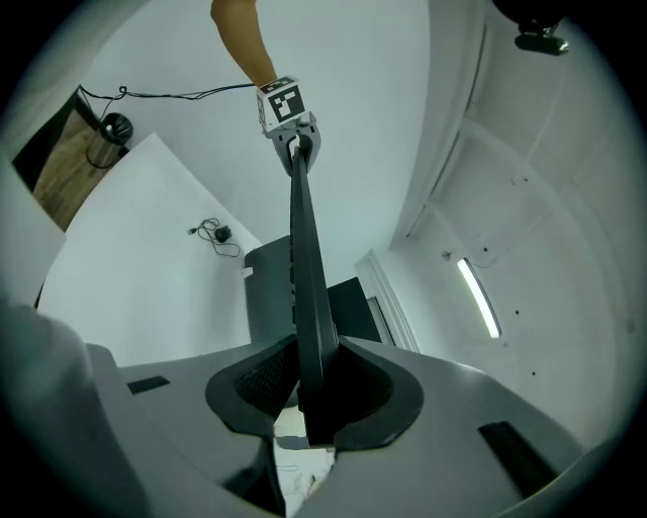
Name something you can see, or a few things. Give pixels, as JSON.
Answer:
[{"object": "keyboard", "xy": [302, 264]}]

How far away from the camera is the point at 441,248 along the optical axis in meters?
2.626

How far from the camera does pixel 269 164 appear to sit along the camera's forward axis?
108.8 centimetres

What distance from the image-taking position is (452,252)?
7.734 ft

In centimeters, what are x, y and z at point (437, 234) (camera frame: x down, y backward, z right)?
(-50.8, -263.9, 231.4)

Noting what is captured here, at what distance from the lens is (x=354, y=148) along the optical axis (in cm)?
118.6

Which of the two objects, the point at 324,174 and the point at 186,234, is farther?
the point at 324,174

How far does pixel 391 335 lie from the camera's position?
2898 millimetres

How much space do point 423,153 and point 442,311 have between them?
113.14 inches

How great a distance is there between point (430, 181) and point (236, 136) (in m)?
2.593

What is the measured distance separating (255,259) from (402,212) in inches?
101.50

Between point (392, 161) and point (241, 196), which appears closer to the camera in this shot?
point (241, 196)

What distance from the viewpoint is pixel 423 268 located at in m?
3.030

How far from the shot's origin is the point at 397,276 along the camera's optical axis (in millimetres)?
3120

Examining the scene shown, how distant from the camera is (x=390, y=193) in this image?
6.194 feet

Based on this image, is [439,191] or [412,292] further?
[412,292]

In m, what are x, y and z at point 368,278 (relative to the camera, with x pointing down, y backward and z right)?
(0.451, -3.491, 1.089)

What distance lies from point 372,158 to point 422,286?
2.745 meters
